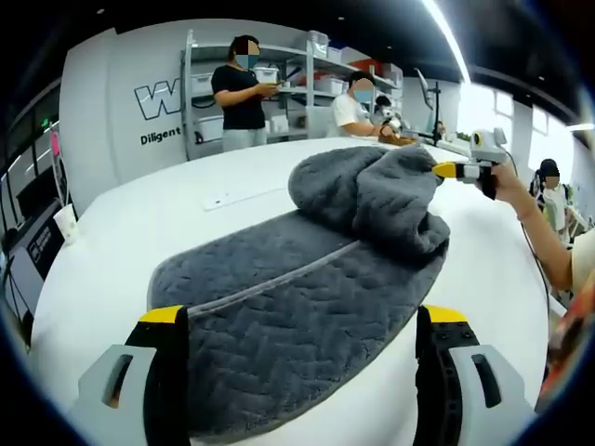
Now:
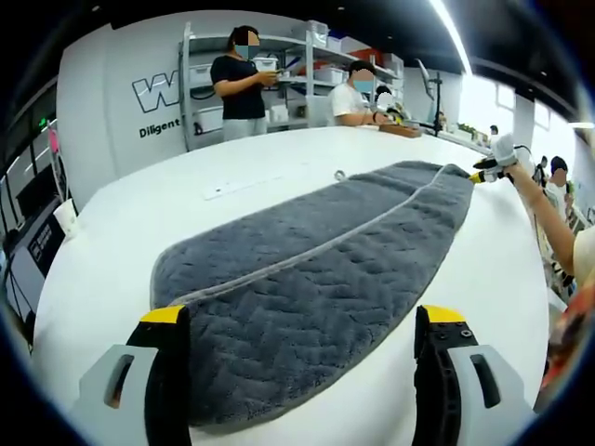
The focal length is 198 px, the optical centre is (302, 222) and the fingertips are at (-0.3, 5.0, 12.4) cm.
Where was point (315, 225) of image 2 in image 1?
[312, 239]
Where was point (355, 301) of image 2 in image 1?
[351, 316]
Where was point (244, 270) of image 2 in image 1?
[240, 285]
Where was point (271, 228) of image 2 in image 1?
[268, 242]
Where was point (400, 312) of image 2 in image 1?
[396, 326]
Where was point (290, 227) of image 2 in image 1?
[287, 241]
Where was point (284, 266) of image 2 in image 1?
[279, 282]
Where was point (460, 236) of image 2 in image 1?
[456, 246]
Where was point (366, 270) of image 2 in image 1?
[362, 285]
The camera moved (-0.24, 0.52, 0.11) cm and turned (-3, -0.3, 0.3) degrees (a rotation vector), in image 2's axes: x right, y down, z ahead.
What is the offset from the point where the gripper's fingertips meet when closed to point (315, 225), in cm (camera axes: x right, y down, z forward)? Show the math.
Match in image 1: (312, 239)
Lens distortion: small
Corrected for the turn = (312, 239) rotated by (3, 0.3, -0.3) degrees = (313, 229)
Parallax in y = 229 - 225 = 4 px, too small to triangulate
Estimated depth ~ 24.9 cm
Right of the camera = (x - centre x) * depth / focal length = (315 - 302) * 24.9 / 198 = 1.6 cm
Down from the camera = (y - centre y) * depth / focal length = (225 - 222) * 24.9 / 198 = 0.4 cm
From the fingertips = (right, down, depth) - fingertips = (1.6, 0.4, 24.9) - (-0.3, 5.0, 12.4) = (1.9, -4.6, 12.5) cm
Between the fingers? no
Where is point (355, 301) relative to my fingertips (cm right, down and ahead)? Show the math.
Match in image 1: (351, 316)
Lens distortion: small
Corrected for the turn = (351, 316) rotated by (3, 0.3, -0.3) degrees = (351, 303)
Parallax in x = 351 - 355 = -4 px, too small to triangulate
Estimated depth ~ 14.6 cm
Right of the camera ~ 4.3 cm
Down from the camera ~ 6.3 cm
From the fingertips = (right, down, depth) - fingertips = (4.3, 6.3, 14.6) - (-0.3, 5.0, 12.4) = (4.6, 1.3, 2.2) cm
Between the fingers? no
